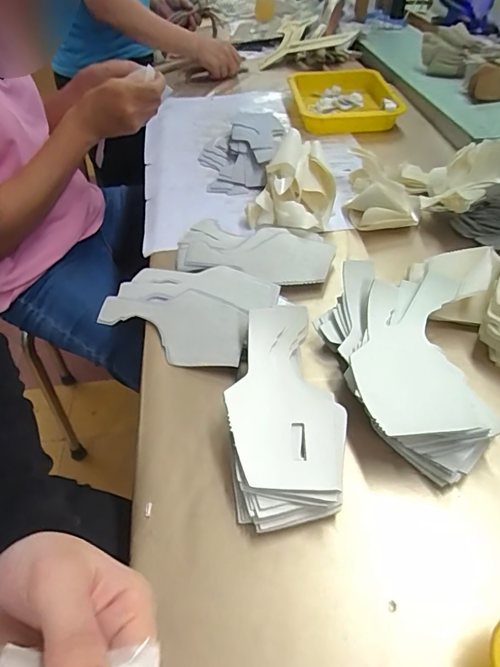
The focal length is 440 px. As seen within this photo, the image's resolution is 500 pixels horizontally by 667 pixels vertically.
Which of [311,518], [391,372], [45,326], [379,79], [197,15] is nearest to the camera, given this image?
[311,518]

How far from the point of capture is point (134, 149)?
891 mm

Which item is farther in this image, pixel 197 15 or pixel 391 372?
pixel 197 15

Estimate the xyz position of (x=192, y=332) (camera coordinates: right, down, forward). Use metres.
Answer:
(-0.063, -0.001, 0.483)

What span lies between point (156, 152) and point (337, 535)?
701mm

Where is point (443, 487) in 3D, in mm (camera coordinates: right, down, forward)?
(159, 126, 364)

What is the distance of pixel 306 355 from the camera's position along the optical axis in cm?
46.8

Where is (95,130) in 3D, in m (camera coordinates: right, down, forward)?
(-0.234, -0.307, 0.672)

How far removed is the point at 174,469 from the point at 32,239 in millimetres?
544

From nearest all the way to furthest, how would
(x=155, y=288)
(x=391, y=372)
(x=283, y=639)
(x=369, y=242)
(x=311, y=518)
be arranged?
(x=283, y=639) → (x=311, y=518) → (x=391, y=372) → (x=155, y=288) → (x=369, y=242)

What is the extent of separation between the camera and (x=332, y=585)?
32.1 centimetres

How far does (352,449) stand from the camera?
0.395m

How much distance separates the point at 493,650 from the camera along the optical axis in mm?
258

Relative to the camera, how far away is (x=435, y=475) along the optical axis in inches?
14.30

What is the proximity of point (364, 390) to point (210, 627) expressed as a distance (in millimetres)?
213

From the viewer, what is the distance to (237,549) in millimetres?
341

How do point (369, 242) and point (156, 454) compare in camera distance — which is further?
point (369, 242)

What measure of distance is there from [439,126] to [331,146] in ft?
0.680

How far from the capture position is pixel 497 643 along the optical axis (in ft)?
0.850

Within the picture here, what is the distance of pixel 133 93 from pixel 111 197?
0.335 m

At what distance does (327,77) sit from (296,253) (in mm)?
578

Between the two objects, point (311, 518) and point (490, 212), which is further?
point (490, 212)

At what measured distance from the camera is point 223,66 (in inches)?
39.42
